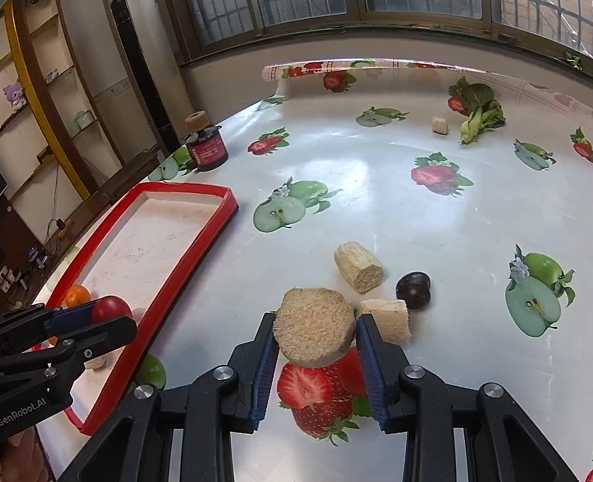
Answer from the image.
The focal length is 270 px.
[request] Which is the closer of the two, the spot at (359, 466) or the spot at (396, 233)?
[reply] the spot at (359, 466)
[request] Depth reading at the spot at (263, 463), in m?
[reply] 0.134 meters
[request] In this picture, how far from the camera is the spot at (385, 415), in m?
[reply] 0.062 meters
[request] Depth of the spot at (389, 429) from the viewer, in m?
[reply] 0.061 meters
[request] I'd like the distance from the camera to the spot at (292, 138). I need it in m.
[reply] 0.420 meters
[request] Measure how far the spot at (396, 233) and the spot at (359, 466) are from each other. I need it in m.
[reply] 0.196 meters
